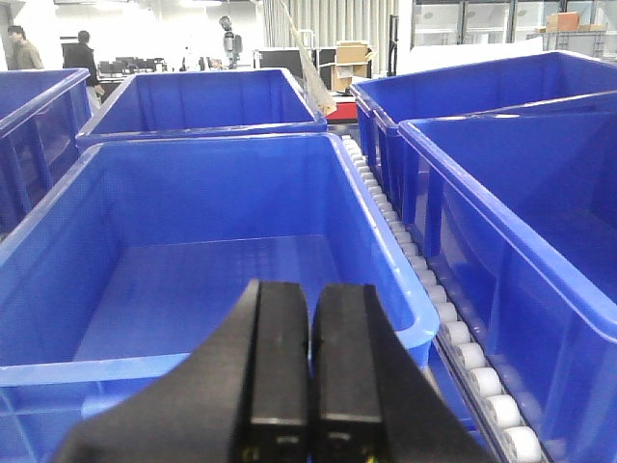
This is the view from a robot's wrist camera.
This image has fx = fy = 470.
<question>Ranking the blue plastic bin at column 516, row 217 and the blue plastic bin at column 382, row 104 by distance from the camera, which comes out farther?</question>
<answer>blue plastic bin at column 382, row 104</answer>
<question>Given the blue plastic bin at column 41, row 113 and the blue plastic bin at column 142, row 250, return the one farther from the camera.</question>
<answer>blue plastic bin at column 41, row 113</answer>
